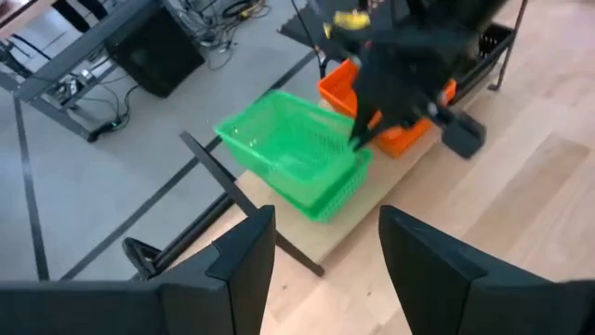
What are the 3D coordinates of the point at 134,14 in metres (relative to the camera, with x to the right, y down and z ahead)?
(-1.230, -1.160, 2.211)

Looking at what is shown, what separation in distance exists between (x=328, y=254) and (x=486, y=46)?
1.178ft

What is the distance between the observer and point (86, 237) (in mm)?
2036

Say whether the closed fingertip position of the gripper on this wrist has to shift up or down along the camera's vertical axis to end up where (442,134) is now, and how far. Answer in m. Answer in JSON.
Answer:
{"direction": "up", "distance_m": 0.050}

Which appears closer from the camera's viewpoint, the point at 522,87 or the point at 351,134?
the point at 351,134

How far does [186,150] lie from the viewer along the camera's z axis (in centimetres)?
213.7

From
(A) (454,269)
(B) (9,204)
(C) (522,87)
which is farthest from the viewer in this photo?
(B) (9,204)

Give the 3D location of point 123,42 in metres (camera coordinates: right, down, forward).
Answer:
(-1.285, -0.933, 2.166)

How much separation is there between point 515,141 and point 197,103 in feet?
7.58

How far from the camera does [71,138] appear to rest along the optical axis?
282.1 cm

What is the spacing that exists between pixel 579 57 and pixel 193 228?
0.67 metres

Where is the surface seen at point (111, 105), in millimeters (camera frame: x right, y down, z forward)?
(-1769, -610, 2794)

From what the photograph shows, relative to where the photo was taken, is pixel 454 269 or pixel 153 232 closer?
pixel 454 269

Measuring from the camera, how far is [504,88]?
0.47m

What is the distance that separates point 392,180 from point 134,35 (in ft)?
8.04

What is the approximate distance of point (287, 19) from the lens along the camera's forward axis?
2580 mm

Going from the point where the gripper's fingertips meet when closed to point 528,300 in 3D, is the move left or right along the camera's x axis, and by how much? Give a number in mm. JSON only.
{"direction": "right", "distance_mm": 24}

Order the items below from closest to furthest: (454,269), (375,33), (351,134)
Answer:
(454,269)
(375,33)
(351,134)

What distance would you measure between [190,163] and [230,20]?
1639 millimetres

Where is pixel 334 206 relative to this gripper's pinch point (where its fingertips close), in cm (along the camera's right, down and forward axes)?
(3.3, 2.5, 26.9)

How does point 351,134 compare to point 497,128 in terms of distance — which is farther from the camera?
point 497,128

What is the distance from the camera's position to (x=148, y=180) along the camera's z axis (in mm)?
2121

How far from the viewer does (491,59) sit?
0.38 m

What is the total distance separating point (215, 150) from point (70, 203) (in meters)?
1.30

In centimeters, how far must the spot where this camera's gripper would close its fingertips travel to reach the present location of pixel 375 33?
20.5

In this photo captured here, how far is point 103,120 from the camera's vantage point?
2707 mm

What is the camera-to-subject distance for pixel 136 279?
495 mm
